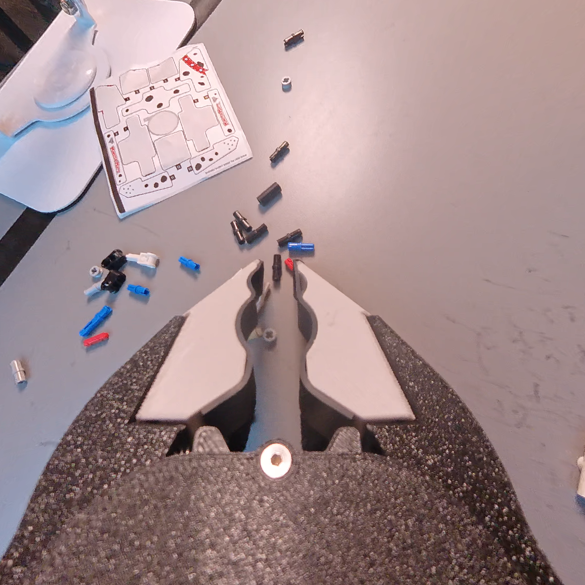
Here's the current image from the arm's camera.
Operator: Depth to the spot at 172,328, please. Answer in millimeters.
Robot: Close to 89 millimeters.
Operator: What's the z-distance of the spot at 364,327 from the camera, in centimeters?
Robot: About 9.2 centimeters.
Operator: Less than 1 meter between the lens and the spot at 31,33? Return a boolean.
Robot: false
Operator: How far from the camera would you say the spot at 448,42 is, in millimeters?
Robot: About 185 millimeters from the camera.
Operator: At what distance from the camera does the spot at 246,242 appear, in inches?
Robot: I'd say 6.7 inches.
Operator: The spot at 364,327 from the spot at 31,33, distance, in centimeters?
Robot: roughly 252.0 centimeters
